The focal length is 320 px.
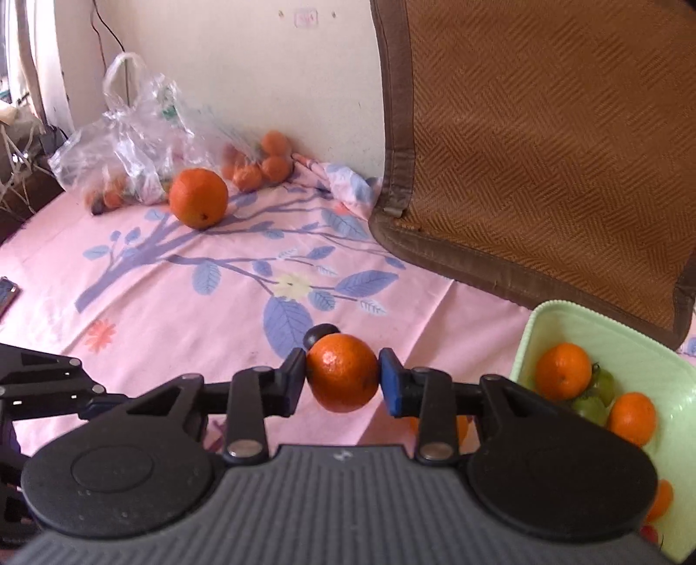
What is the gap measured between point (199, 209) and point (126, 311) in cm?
12.6

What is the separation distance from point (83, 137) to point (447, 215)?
1.725 ft

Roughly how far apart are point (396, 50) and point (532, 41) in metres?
0.14

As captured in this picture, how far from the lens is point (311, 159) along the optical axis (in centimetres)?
42.2

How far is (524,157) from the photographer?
0.25 metres

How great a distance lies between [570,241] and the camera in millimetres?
262

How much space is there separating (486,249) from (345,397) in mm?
220

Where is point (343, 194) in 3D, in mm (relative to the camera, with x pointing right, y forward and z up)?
(4, 367, 97)

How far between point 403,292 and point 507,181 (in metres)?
0.15

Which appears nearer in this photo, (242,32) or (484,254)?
(484,254)

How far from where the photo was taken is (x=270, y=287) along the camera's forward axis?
26.0 cm

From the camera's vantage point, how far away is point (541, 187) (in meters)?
0.26

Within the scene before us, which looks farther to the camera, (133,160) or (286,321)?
(133,160)

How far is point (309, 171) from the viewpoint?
1.319 feet

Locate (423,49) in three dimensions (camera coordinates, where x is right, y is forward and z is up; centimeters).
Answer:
(8.0, 24.6, 21.8)

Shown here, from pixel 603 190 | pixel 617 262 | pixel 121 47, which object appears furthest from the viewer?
pixel 121 47

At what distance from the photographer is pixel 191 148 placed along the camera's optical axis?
0.33 metres

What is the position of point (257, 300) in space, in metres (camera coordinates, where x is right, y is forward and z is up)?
(-0.064, 0.248, -0.017)

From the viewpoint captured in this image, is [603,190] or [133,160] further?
[133,160]

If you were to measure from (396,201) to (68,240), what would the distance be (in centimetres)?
43.7

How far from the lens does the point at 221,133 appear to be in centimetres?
37.6

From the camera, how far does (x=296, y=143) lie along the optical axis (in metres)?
0.42

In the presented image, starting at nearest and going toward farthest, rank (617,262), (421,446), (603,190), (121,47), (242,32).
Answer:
(421,446) → (603,190) → (617,262) → (242,32) → (121,47)
